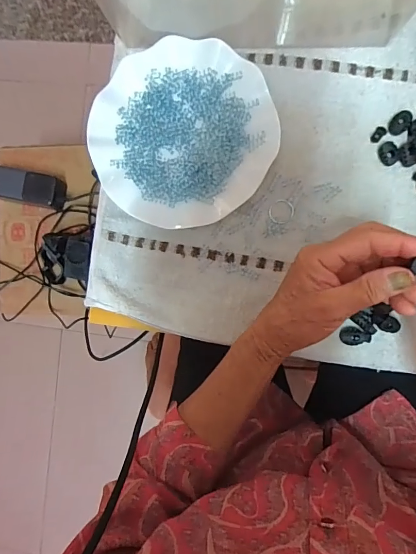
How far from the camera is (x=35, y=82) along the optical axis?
1003 mm

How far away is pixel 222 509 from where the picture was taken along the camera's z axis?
316 mm

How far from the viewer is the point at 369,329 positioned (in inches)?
15.36

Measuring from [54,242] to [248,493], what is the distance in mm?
495

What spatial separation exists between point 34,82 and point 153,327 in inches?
35.41

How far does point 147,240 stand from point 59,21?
845mm

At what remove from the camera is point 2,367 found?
1288 millimetres

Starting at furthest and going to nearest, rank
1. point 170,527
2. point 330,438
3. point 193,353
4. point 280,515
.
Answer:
1. point 193,353
2. point 330,438
3. point 280,515
4. point 170,527

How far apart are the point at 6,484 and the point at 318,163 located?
4.490 feet

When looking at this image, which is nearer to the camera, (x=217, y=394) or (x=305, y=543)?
(x=305, y=543)

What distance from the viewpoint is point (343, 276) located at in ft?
1.087

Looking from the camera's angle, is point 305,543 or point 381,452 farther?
point 381,452

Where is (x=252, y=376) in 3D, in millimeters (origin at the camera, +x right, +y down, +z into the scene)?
(40, 91, 344)

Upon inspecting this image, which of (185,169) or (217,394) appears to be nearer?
(217,394)

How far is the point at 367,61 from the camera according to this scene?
412 millimetres

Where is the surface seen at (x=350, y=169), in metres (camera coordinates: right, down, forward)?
(0.141, -0.106, 0.408)

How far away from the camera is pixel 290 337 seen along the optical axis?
1.049 ft

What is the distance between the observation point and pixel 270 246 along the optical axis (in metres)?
0.408

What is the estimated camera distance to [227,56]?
400 millimetres

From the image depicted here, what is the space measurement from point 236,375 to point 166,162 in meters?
0.230

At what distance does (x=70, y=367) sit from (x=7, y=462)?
0.581m

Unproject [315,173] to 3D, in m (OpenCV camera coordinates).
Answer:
(0.108, -0.104, 0.409)

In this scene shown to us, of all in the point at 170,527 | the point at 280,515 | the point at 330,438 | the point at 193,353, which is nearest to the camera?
the point at 170,527
